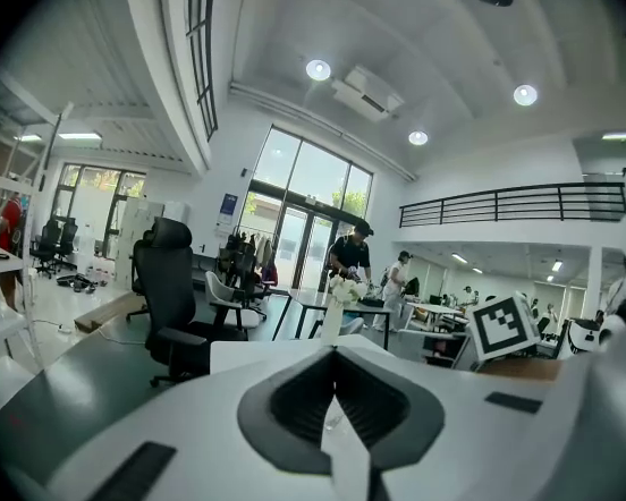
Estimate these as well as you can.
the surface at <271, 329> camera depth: 2375 millimetres
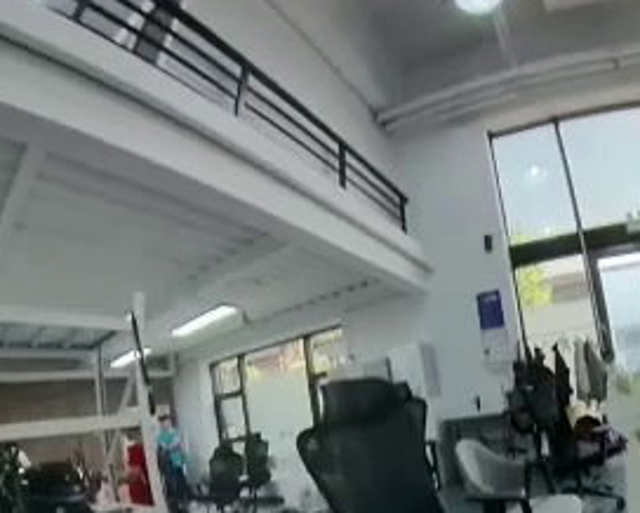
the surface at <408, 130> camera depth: 5386 millimetres
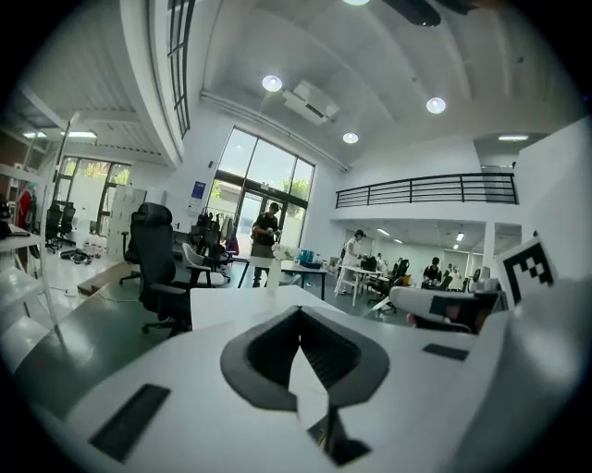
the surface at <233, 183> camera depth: 3951 millimetres
